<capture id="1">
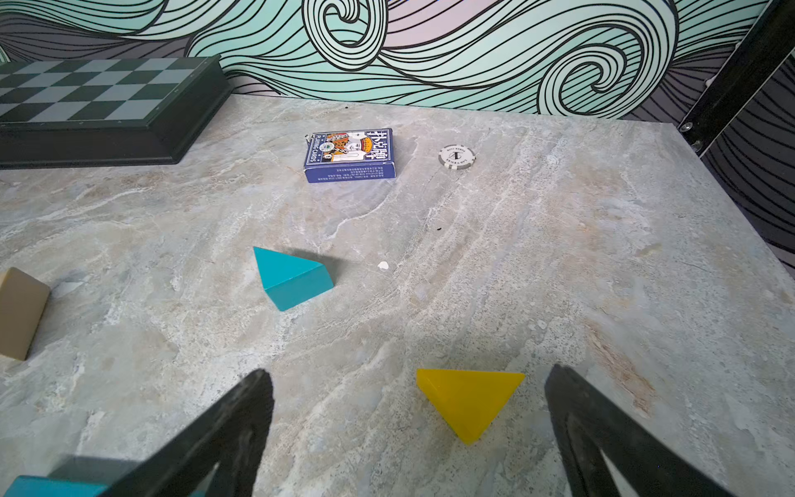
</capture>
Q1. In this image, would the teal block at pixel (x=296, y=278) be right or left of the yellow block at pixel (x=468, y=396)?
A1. left

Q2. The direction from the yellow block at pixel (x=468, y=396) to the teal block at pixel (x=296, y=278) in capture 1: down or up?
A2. up

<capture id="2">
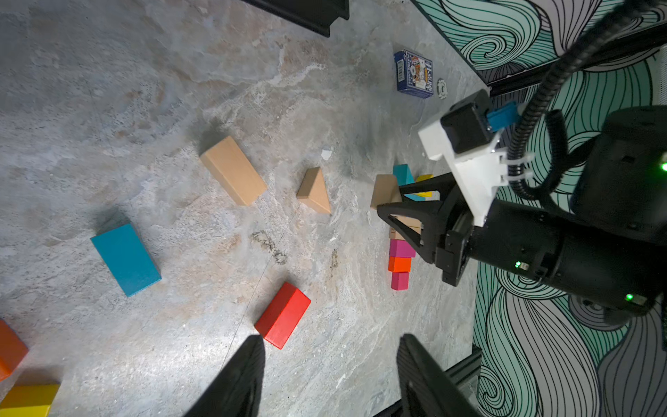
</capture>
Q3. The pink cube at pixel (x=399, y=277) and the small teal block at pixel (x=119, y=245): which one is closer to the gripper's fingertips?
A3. the small teal block

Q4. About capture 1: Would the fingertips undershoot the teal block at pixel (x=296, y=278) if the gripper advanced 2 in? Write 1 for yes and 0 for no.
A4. 1

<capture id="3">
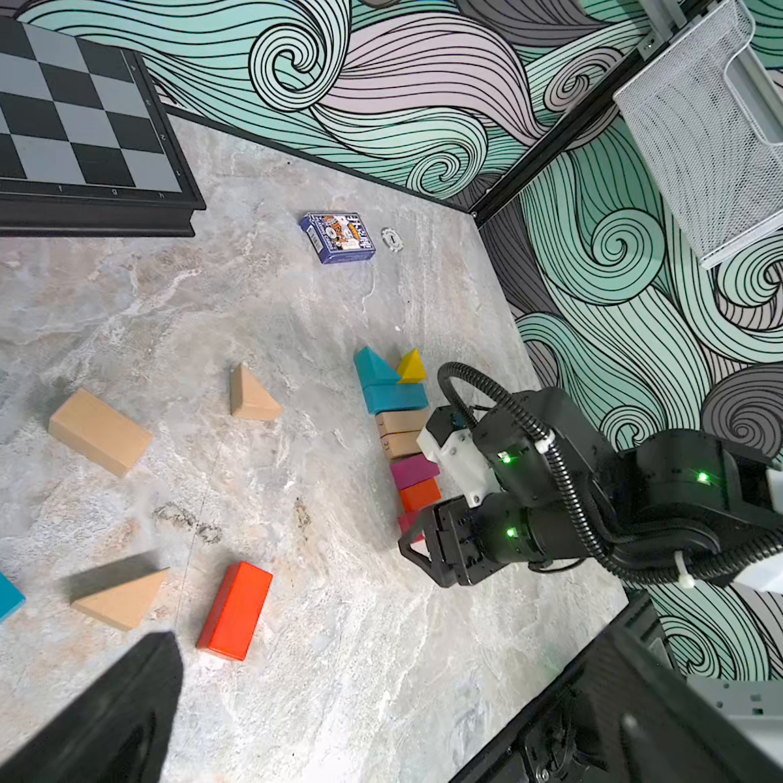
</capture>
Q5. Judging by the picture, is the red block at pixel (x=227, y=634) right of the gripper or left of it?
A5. left

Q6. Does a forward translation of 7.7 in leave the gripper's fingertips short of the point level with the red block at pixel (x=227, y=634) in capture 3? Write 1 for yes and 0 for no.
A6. 0

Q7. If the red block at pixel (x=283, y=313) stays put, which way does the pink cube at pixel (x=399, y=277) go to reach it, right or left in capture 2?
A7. left

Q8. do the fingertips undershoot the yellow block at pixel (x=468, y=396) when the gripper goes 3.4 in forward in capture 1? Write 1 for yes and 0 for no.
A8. 0

